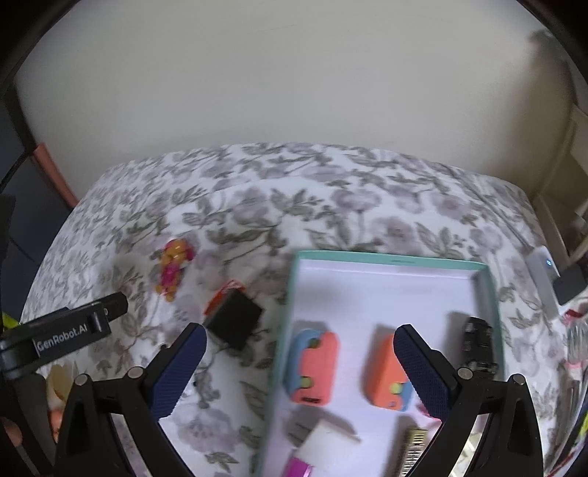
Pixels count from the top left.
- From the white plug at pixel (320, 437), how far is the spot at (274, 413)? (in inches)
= 1.9
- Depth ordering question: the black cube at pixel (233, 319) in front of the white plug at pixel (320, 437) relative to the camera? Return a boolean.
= false
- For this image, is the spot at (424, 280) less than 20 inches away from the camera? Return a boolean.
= true
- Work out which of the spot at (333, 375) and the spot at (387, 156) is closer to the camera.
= spot at (333, 375)
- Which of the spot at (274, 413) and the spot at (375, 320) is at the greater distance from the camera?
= spot at (375, 320)
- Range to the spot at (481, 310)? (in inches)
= 7.7
